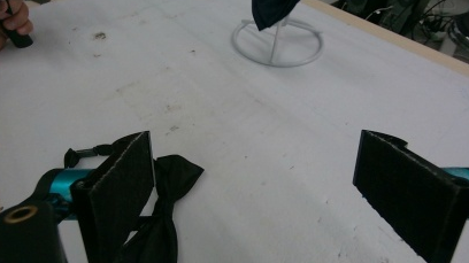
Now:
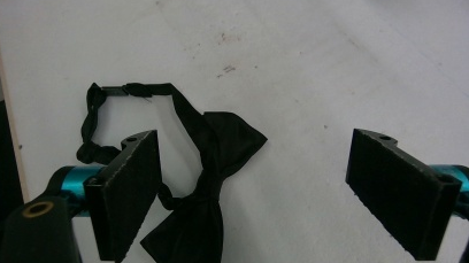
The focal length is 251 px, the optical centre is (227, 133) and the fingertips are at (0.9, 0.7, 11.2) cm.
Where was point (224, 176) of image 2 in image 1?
[174, 198]
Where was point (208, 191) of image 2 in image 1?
[162, 208]
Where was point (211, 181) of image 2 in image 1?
[165, 202]
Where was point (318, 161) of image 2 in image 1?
[243, 181]
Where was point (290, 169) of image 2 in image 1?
[223, 189]
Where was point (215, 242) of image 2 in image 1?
[171, 250]
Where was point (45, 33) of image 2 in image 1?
[26, 120]
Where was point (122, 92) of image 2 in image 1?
[92, 153]
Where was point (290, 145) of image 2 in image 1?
[221, 172]
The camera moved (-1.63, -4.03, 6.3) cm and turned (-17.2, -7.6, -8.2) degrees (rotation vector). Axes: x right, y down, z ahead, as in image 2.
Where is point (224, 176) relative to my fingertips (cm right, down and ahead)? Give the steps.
In image 1: (174, 198)
Lens distortion: small
Corrected for the turn = (174, 198) rotated by (17.2, 7.6, 8.2) degrees = (206, 115)
Shift in y = 115 - 176 = -61 px
Pixels from centre = 115 - 133 = -18 px
Depth = (focal length × move down - pixels from centre × move ahead) / shift = (251 × (-4.03) - (-18) × 6.3) / (-61) = (-1011.53 - (-113.4)) / (-61) = -898.13 / (-61) = 14.7 cm
Right of the camera = (x - centre x) × depth / focal length = (224 - 227) × 14.7 / 251 = -0.2 cm
Down from the camera = (y - centre y) × depth / focal length = (176 - 133) × 14.7 / 251 = 2.5 cm
From the fingertips = (right, down, depth) - fingertips = (-0.2, 2.5, 14.7) - (0.9, 0.7, 11.2) = (-1.1, 1.8, 3.5) cm
If I closed now, would that point be between the fingertips? no
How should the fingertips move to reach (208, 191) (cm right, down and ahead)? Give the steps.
In image 1: (162, 208)
Lens distortion: small
Corrected for the turn = (162, 208) rotated by (17.2, 7.6, 8.2) degrees = (194, 123)
Shift in y = 123 - 191 = -68 px
Pixels from centre = 123 - 133 = -10 px
Depth = (focal length × move down - pixels from centre × move ahead) / shift = (251 × (-4.03) - (-10) × 6.3) / (-68) = (-1011.53 - (-63)) / (-68) = -948.53 / (-68) = 13.9 cm
Right of the camera = (x - centre x) × depth / focal length = (208 - 227) × 13.9 / 251 = -1.1 cm
Down from the camera = (y - centre y) × depth / focal length = (191 - 133) × 13.9 / 251 = 3.2 cm
From the fingertips = (right, down, depth) - fingertips = (-1.1, 3.2, 13.9) - (0.9, 0.7, 11.2) = (-2.0, 2.5, 2.7) cm
If I closed now, would that point be between the fingertips? no
